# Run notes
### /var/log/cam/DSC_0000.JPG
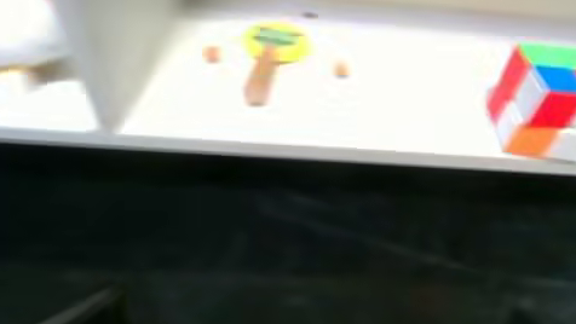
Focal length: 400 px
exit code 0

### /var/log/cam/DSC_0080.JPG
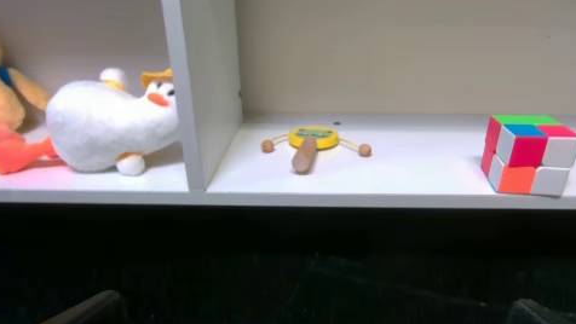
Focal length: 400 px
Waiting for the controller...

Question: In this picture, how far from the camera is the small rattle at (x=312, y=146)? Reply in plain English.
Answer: I'd say 0.384 metres.

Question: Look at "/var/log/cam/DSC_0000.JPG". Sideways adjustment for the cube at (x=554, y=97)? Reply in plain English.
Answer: It's 0.127 metres right.

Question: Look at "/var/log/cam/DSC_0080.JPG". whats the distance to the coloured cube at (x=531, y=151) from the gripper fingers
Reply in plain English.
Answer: The gap is 0.270 metres.

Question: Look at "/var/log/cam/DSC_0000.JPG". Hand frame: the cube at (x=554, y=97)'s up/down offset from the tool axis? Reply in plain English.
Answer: Moving 0.012 metres up aligns it.

